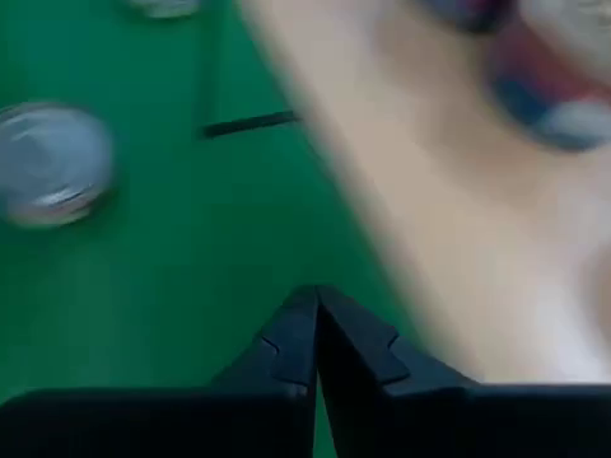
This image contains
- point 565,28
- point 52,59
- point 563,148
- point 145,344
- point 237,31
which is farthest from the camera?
point 237,31

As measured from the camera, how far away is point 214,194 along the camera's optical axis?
1.051 ft

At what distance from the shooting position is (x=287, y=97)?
39.2 cm

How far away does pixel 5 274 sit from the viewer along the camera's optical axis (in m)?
0.248

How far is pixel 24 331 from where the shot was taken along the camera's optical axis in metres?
0.237

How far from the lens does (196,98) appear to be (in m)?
0.361

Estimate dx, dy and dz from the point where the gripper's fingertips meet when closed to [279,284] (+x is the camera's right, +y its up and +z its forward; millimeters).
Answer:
(-23, -22, 191)

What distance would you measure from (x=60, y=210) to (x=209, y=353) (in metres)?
0.133

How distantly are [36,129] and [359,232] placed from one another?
0.815 feet

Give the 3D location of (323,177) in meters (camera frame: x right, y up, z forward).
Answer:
(0.015, 0.045, 0.360)

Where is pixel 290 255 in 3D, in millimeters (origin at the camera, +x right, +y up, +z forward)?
(-12, -20, 314)

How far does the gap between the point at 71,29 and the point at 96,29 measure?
20 mm

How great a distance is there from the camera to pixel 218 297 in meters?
0.283

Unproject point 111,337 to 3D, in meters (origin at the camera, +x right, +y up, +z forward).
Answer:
(-0.121, -0.068, 0.250)

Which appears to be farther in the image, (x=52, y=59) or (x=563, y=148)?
(x=52, y=59)

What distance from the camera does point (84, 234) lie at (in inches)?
10.82

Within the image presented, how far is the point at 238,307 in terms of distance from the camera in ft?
0.931

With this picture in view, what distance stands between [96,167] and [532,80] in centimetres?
25.4

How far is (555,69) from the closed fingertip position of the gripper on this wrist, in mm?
153

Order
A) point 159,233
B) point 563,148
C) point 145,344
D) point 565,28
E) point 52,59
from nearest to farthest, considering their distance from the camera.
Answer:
point 565,28 < point 563,148 < point 145,344 < point 159,233 < point 52,59

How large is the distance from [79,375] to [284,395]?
25.0 centimetres

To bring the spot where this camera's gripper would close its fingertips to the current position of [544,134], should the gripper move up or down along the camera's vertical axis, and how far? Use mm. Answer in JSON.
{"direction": "up", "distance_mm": 65}

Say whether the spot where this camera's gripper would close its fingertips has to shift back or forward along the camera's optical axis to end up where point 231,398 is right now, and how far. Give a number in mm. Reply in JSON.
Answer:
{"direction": "back", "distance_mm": 75}

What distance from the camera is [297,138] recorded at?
1.220 feet

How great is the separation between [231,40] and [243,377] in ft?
1.357

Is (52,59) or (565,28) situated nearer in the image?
(565,28)

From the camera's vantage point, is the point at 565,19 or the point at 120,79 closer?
the point at 565,19
